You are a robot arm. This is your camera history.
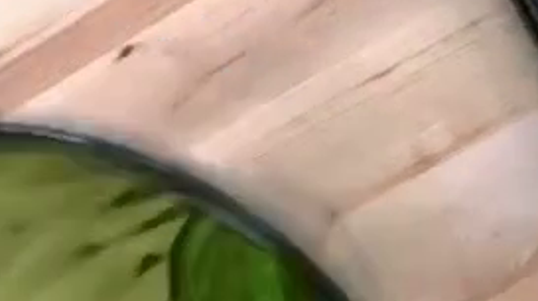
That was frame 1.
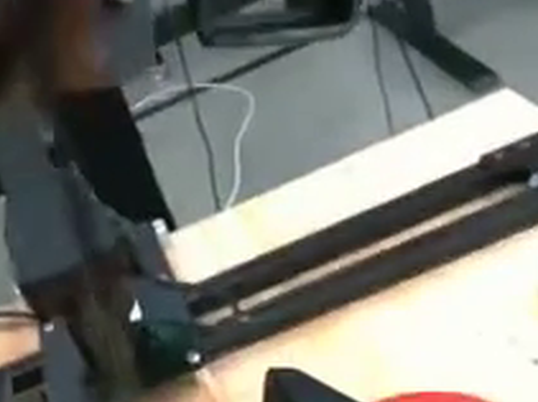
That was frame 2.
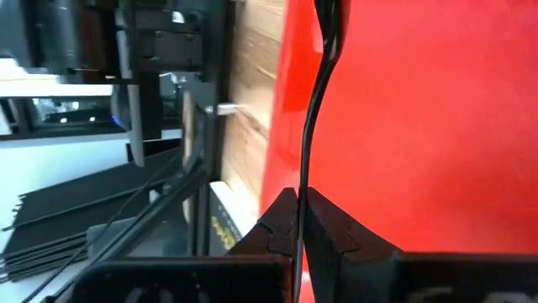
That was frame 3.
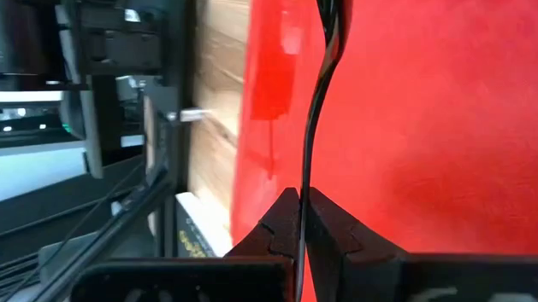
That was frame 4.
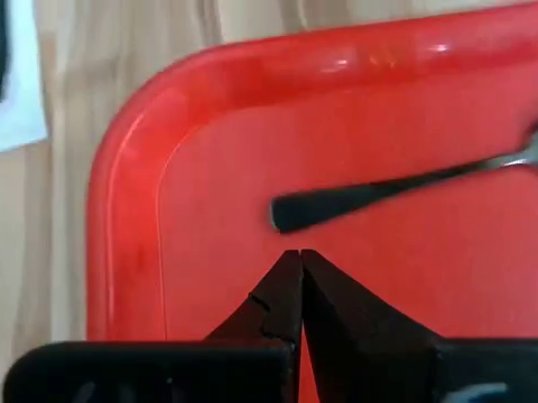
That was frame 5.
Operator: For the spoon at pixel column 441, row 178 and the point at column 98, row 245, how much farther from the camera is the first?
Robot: 2.1 centimeters
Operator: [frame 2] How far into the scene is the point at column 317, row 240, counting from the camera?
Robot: 69.9 centimeters
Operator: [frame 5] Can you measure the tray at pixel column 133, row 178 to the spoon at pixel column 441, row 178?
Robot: 13.5 centimeters
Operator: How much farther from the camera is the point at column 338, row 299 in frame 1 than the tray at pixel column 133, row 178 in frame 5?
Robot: 6.3 centimeters
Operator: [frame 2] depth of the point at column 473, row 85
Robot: 260.1 centimeters
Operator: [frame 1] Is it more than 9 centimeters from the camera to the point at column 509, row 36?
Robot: yes
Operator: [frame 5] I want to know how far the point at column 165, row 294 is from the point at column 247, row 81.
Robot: 10.3 centimeters
